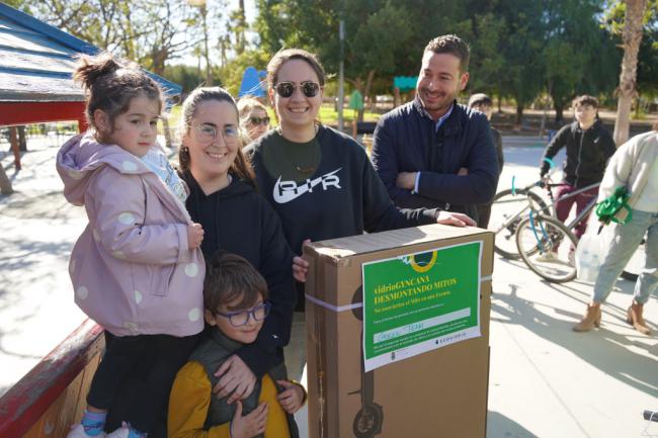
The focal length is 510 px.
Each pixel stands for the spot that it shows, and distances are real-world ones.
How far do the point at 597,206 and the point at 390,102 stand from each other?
50.2 meters

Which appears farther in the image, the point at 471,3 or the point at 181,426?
the point at 471,3

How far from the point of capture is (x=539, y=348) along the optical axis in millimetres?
3953

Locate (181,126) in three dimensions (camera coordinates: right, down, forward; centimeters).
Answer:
(-54, -34, 190)

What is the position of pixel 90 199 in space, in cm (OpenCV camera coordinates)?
(-72, -6, 155)

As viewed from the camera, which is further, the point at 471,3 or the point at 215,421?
the point at 471,3

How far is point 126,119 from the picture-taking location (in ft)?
5.31

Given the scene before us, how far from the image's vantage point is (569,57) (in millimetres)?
22453

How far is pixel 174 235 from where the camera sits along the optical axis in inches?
60.6

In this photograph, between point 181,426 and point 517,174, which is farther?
point 517,174

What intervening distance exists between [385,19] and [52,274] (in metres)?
18.1

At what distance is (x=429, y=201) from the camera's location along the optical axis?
2.70 meters

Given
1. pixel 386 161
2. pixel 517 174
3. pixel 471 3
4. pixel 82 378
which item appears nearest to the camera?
pixel 82 378

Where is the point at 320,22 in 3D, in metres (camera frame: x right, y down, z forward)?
(-0.38, -8.67, 22.73)

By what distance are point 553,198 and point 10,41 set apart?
5.66 m

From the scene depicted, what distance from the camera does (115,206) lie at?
4.90 feet

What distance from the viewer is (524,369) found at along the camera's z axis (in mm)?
3672

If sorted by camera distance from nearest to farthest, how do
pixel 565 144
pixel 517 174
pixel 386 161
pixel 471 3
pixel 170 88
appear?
1. pixel 170 88
2. pixel 386 161
3. pixel 565 144
4. pixel 517 174
5. pixel 471 3

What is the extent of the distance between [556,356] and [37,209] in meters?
8.52

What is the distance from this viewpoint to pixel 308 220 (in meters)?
2.13

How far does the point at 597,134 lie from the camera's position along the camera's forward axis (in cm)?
563

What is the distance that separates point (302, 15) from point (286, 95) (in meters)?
22.1

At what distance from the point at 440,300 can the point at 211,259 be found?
32.3 inches
